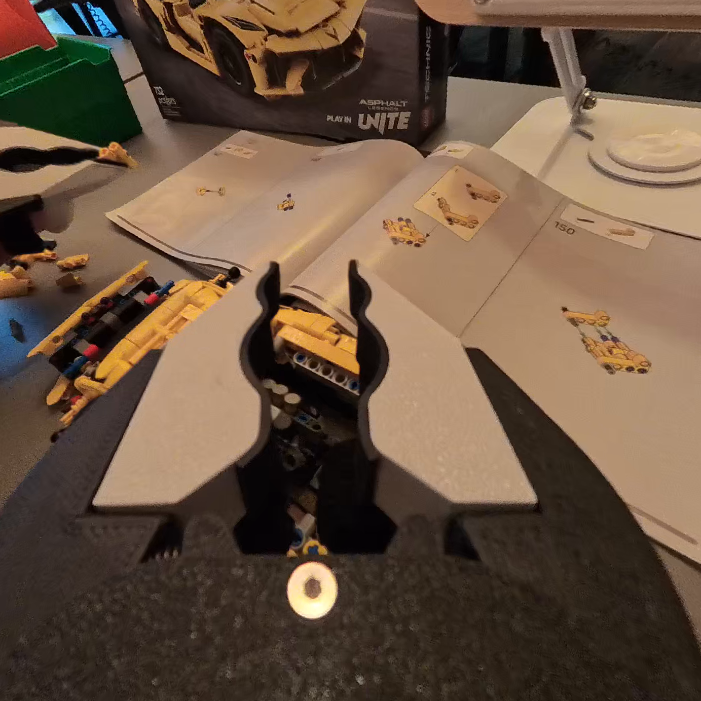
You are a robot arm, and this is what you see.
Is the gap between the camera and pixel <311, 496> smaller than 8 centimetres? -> No.
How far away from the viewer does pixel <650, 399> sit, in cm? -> 21.4
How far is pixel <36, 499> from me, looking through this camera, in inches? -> 2.5
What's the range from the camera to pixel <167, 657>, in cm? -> 4.7
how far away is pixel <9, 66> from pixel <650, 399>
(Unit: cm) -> 82.2
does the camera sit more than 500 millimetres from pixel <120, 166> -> No.
